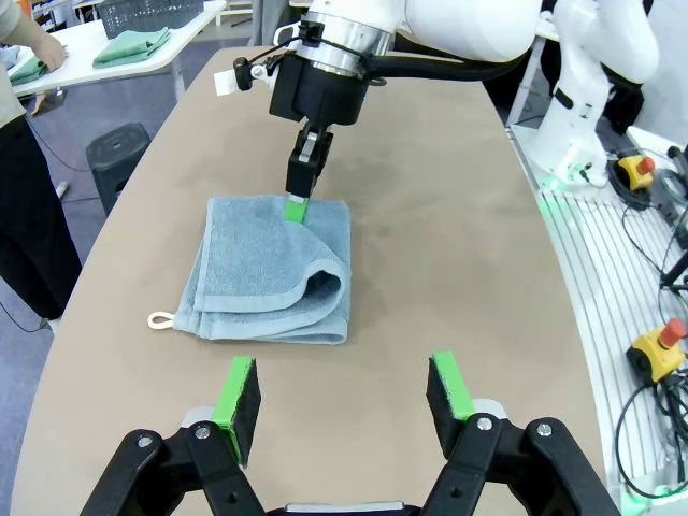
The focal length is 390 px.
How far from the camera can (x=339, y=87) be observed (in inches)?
13.68

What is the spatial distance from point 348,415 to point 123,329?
0.821 ft

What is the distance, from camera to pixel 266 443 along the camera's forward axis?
312 millimetres

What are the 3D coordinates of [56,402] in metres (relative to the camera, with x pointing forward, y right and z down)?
(0.307, -0.295, 0.141)

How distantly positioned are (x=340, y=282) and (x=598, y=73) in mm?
691

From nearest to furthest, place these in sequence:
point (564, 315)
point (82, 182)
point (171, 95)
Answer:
point (564, 315), point (82, 182), point (171, 95)

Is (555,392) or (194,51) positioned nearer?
(555,392)

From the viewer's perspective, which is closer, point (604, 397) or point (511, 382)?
point (511, 382)

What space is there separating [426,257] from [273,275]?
174 mm

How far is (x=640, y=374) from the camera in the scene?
0.487 meters

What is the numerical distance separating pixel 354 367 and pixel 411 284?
4.56 inches

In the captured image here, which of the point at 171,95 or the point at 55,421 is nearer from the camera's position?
the point at 55,421

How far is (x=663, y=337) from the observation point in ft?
1.512

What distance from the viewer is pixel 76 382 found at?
12.77 inches

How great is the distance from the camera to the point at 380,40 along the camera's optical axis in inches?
12.75

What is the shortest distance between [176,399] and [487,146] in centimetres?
57.2

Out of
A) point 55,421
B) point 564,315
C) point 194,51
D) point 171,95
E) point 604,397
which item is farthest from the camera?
point 194,51

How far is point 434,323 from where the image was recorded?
39.3cm

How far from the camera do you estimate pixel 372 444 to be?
0.317 m

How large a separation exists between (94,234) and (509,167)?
1794 mm

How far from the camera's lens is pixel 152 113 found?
221.3 cm

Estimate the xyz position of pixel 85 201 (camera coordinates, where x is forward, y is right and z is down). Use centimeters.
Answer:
(174.7, -137.2, -34.1)

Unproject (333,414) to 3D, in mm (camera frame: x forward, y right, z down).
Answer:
(332, -8, 133)
